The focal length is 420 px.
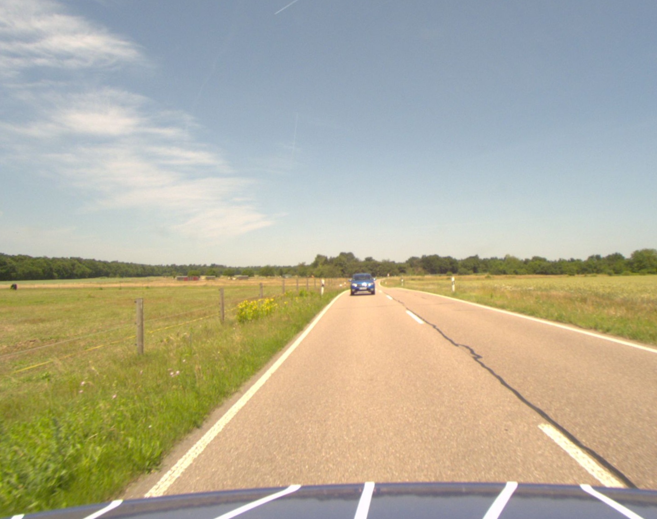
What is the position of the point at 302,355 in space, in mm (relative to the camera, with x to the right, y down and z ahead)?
(-473, 1982, 8695)

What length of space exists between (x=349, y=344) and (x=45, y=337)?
12426mm

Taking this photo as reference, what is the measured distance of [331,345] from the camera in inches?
374

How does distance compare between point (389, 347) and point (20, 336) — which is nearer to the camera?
point (389, 347)

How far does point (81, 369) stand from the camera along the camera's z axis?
33.3 ft

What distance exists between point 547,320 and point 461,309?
5133 mm

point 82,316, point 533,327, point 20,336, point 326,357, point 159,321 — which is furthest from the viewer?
point 82,316

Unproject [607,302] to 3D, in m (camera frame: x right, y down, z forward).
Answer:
(13.94, 2.11, 19.48)

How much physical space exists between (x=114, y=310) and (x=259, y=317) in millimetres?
15357

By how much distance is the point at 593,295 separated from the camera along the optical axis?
21.6m

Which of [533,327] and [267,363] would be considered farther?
[533,327]

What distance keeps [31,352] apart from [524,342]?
44.9ft

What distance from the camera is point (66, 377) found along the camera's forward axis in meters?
9.23

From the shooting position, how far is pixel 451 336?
9.80 meters

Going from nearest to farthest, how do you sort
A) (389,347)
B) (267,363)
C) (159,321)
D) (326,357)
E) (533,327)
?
(267,363) → (326,357) → (389,347) → (533,327) → (159,321)

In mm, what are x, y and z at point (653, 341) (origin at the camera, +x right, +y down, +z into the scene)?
(6198, 1557, 7319)

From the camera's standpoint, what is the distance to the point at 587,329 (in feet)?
30.4

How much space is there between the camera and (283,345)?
30.3 feet

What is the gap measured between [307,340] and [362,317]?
4825 millimetres

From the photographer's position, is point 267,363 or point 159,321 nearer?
point 267,363

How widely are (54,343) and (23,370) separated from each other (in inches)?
172

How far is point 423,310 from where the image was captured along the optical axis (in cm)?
1640

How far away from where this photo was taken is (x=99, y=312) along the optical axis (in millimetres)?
24817
